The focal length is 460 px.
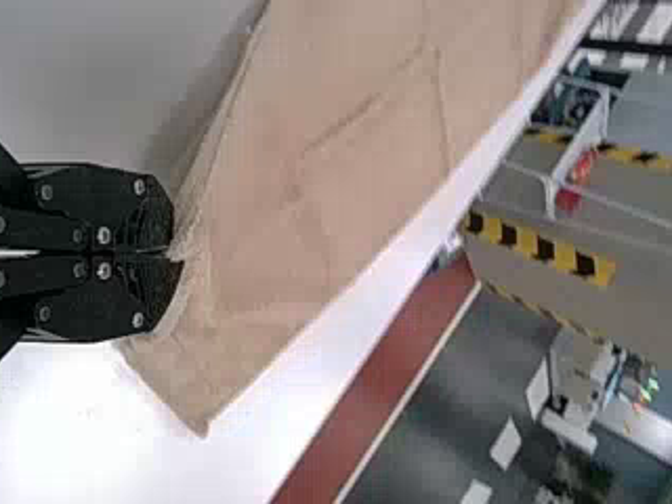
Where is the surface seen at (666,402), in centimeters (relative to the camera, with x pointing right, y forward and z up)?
(833.1, 1138.4, -378.5)

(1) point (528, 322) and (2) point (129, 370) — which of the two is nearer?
(2) point (129, 370)

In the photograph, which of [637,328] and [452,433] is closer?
[637,328]

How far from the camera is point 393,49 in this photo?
40.9 centimetres

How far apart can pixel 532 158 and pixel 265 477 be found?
2.347 metres

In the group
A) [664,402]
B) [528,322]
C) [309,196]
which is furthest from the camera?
[664,402]

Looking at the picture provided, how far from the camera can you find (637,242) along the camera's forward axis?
1.897m

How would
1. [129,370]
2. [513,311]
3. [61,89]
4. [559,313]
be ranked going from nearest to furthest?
1. [61,89]
2. [129,370]
3. [559,313]
4. [513,311]

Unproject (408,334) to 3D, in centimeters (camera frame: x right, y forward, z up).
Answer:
(42.2, 266.5, -48.4)

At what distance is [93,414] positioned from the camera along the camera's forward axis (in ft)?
1.108

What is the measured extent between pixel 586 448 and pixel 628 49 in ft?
25.936

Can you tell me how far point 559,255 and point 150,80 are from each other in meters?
2.205

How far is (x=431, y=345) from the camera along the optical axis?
298.4cm

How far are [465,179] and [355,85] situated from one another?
0.902 ft

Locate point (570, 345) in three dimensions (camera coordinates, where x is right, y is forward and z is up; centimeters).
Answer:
(328.4, 636.6, -131.1)

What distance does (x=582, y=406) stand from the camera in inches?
312.50

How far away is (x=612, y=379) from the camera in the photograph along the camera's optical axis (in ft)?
27.527

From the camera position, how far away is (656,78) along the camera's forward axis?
2358 millimetres

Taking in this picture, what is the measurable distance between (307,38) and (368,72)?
73 mm

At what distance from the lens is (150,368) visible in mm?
349

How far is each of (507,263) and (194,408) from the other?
236.2cm

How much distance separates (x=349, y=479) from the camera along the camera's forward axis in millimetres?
2868

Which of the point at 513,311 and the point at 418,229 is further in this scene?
the point at 513,311
